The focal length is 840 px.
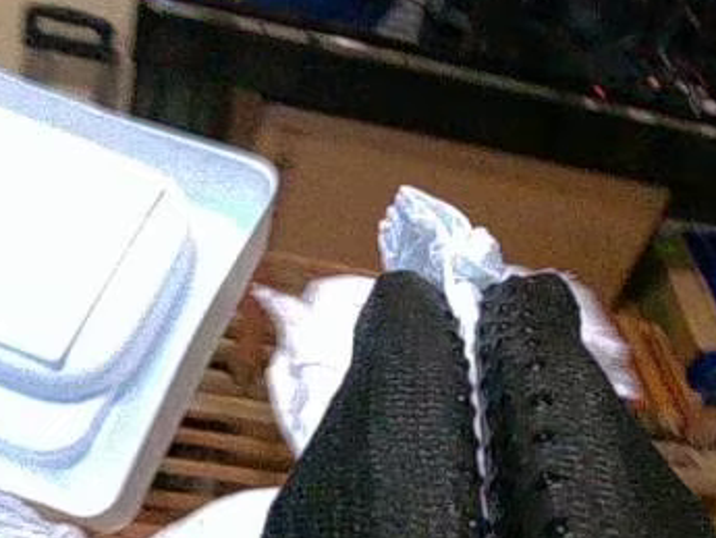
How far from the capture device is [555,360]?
0.248 ft

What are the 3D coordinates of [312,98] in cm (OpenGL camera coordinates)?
(-4.6, 17.4, -84.5)

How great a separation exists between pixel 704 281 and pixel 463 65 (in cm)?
44.8

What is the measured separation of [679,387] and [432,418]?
826mm

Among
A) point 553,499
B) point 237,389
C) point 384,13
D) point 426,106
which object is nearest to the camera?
point 553,499

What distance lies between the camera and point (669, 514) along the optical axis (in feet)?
0.206

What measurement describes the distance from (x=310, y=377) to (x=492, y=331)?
0.141 feet

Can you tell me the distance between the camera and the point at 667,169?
898 millimetres

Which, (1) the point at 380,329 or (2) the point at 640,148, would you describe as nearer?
(1) the point at 380,329

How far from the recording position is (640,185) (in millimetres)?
933

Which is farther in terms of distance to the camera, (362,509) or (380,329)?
(380,329)

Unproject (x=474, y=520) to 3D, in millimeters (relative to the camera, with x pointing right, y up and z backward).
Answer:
(9, -19, -63)

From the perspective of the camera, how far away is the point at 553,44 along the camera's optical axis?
3.053 feet

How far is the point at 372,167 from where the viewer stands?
0.897 metres

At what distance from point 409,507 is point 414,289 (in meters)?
0.034

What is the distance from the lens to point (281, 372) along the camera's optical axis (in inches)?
4.87

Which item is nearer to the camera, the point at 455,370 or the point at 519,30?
the point at 455,370

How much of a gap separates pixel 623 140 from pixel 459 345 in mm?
853

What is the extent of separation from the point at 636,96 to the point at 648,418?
338 mm

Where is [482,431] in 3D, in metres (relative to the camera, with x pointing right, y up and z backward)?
(0.011, -0.015, -0.076)

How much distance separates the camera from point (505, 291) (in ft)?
0.300

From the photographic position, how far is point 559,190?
3.044ft

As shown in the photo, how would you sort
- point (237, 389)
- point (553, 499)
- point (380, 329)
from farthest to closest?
point (237, 389), point (380, 329), point (553, 499)
